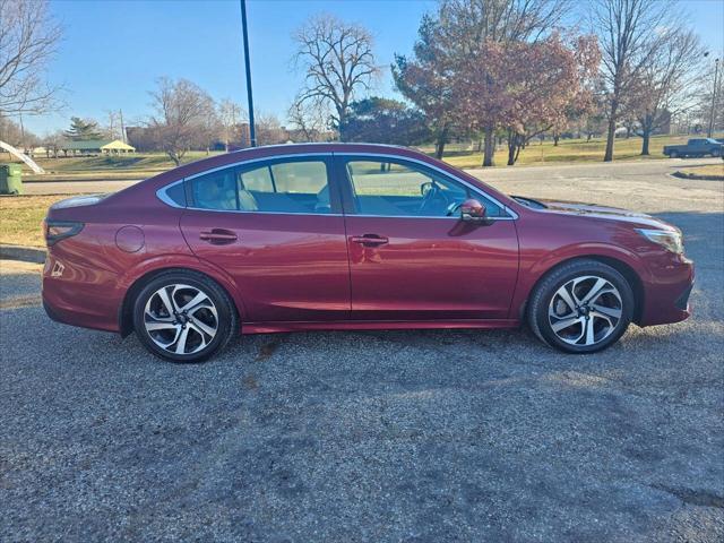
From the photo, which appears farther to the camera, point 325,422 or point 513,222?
point 513,222

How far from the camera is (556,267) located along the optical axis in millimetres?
3652

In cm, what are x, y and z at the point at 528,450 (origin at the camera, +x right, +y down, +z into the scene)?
(88, 95, 258)

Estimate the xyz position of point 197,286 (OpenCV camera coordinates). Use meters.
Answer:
(-1.20, 0.11, 3.54)

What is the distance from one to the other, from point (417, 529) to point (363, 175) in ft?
8.17

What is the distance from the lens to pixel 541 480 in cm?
236

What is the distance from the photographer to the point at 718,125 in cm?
6081

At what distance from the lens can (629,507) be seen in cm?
217

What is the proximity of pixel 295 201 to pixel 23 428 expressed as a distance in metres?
2.21

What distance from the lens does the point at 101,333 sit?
171 inches

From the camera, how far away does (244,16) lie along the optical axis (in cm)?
1127

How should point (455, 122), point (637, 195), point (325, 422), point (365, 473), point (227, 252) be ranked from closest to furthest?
point (365, 473), point (325, 422), point (227, 252), point (637, 195), point (455, 122)

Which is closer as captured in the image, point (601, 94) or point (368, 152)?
point (368, 152)

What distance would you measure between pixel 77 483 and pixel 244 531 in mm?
933

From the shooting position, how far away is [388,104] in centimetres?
4988

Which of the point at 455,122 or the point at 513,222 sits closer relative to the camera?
the point at 513,222

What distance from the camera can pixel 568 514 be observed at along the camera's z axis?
84.2 inches

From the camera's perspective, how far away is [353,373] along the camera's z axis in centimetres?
346

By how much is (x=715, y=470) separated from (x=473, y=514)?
130 cm

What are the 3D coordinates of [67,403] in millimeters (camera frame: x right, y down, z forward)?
(-1890, 845, 3129)

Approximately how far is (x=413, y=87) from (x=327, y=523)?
4123 cm

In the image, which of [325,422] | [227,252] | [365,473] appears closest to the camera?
[365,473]

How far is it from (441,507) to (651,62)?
49632mm
